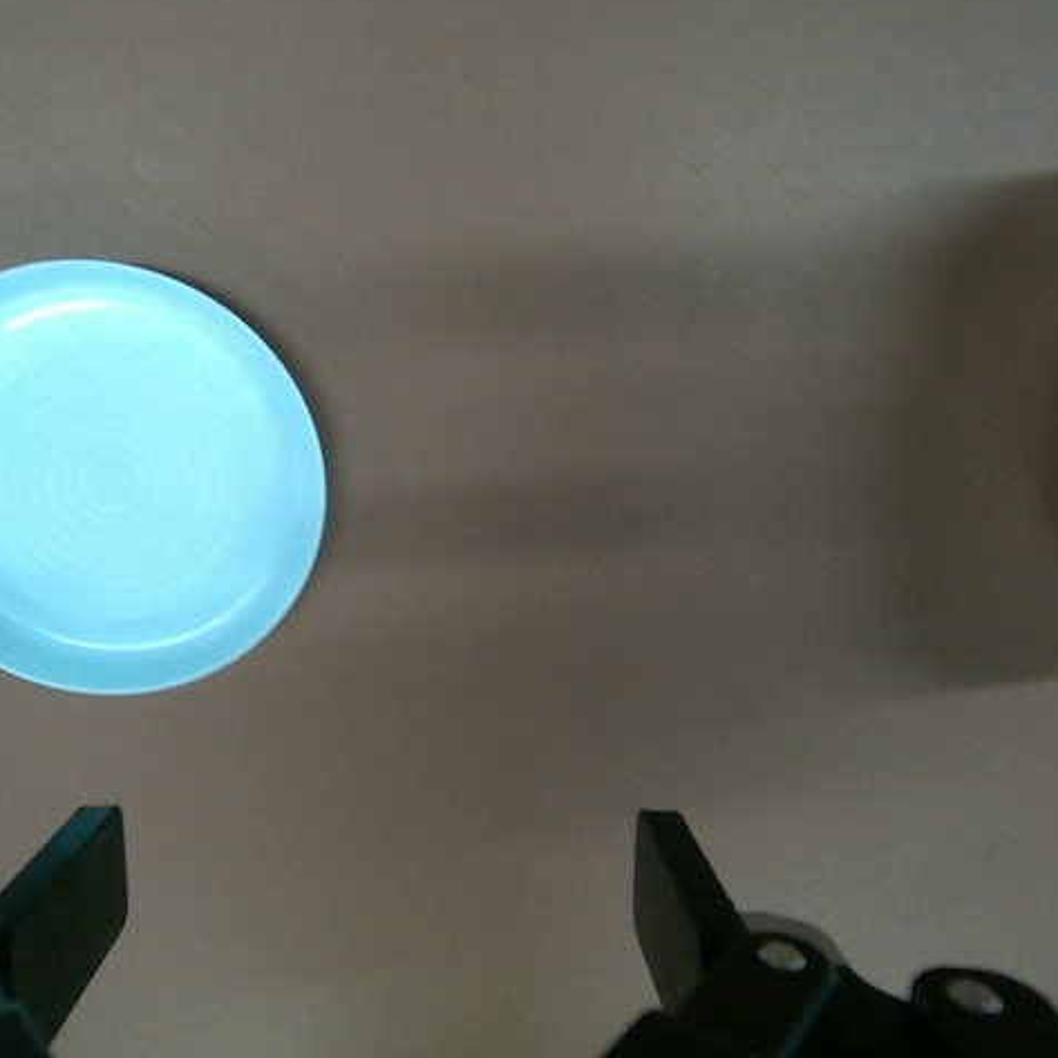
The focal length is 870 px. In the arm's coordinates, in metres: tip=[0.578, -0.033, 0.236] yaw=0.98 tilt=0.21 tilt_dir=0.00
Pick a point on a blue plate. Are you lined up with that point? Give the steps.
Blue plate: pixel (95, 479)
Where the gripper would land: (348, 532)
Gap right in the picture ≈ -0.107 m
Gap up in the picture ≈ 0.030 m
Picture right, in the arm's axes = (cos(yaw), sin(yaw)) = (cos(0.98), sin(0.98)) = (0.557, 0.830)
Picture up, in the arm's axes = (-sin(yaw), cos(yaw)) = (-0.830, 0.557)
Move = gap right × picture right + gap up × picture up = -0.107 × (0.557, 0.830) + 0.030 × (-0.830, 0.557) = (-0.084, -0.072) m
Target = tip + move = (0.578, -0.033) + (-0.084, -0.072) = (0.494, -0.105) m
Length of the move = √((-0.084)² + (-0.072)²) = 0.111 m
Lined up (within 0.02 m)? 0.111 ≥ 0.02, so no
